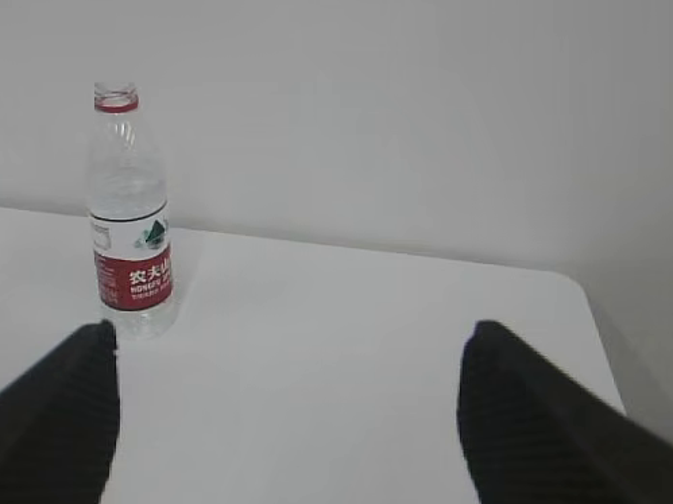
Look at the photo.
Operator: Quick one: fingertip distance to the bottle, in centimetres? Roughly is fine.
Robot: The distance separating the bottle from the fingertips is 41 cm.
